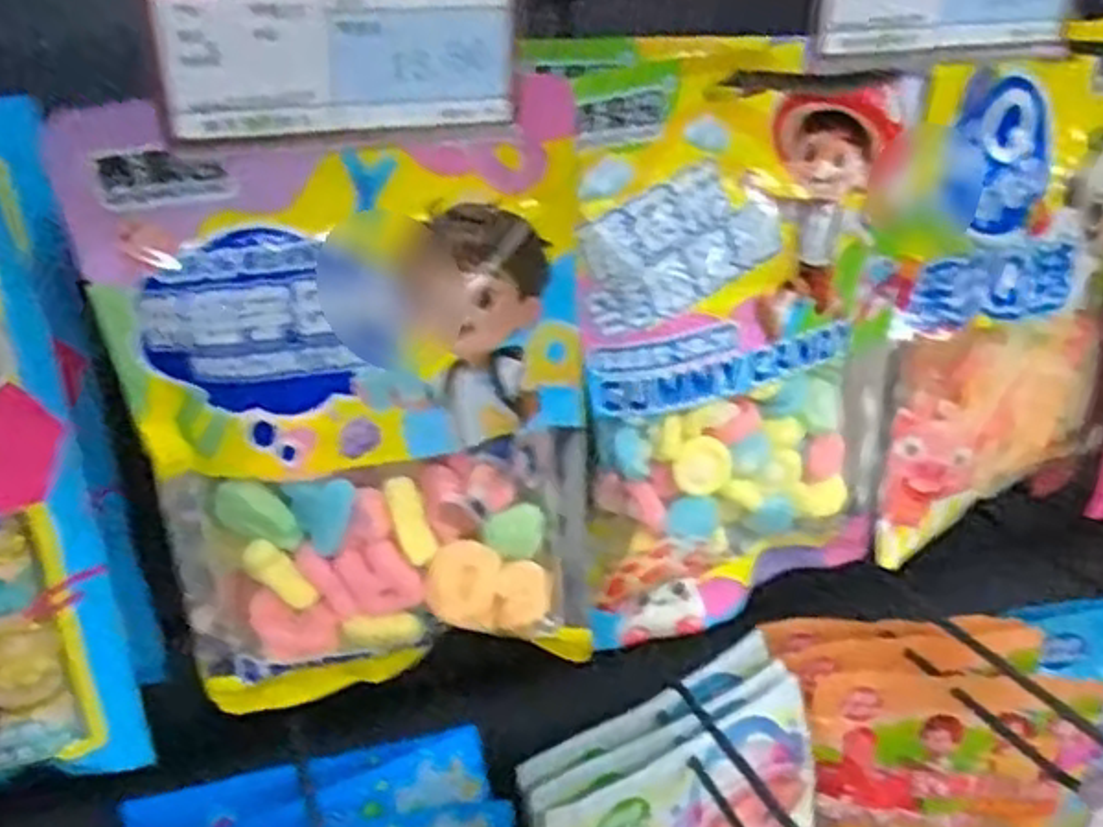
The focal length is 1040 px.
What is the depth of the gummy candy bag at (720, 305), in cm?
42.7
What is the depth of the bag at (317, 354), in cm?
38.1
